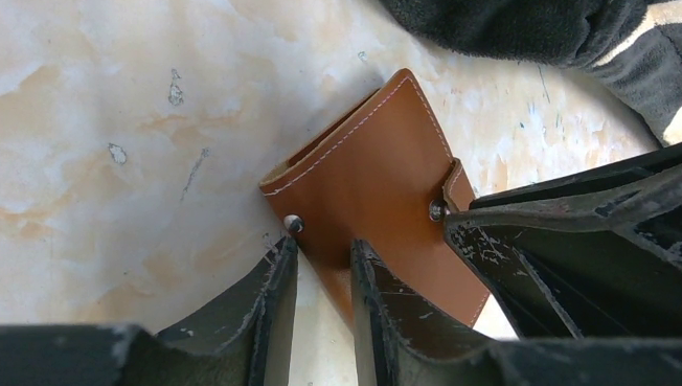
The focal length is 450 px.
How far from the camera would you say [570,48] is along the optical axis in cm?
18.3

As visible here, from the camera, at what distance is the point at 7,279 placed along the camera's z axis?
0.334 feet

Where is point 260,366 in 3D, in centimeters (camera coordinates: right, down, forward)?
(-1.4, 3.1, 8.0)

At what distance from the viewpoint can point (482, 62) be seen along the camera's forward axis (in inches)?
9.22

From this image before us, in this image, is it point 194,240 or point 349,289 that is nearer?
point 194,240

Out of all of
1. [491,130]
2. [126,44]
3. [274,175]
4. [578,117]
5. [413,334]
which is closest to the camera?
[413,334]

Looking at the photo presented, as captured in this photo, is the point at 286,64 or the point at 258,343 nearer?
the point at 258,343

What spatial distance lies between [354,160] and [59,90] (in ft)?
0.288

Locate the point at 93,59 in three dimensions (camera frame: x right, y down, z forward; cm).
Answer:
(-6.5, -3.5, 11.5)

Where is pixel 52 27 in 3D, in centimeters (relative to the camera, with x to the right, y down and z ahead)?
(-7.3, -4.2, 10.9)

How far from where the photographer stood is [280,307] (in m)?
0.110

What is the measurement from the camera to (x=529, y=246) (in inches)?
4.94

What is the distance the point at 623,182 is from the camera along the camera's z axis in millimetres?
114

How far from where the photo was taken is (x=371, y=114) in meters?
0.158

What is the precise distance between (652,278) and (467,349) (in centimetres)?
5.4

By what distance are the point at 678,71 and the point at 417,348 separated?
11.86 inches

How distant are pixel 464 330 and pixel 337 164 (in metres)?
0.079

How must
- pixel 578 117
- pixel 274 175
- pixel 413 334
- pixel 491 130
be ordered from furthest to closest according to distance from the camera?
pixel 578 117, pixel 491 130, pixel 274 175, pixel 413 334

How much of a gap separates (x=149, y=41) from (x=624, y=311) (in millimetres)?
139

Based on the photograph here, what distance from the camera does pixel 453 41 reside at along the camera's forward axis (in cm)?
19.2

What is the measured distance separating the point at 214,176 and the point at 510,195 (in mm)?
94

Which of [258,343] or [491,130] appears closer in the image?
[258,343]

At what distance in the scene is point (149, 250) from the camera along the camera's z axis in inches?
4.86
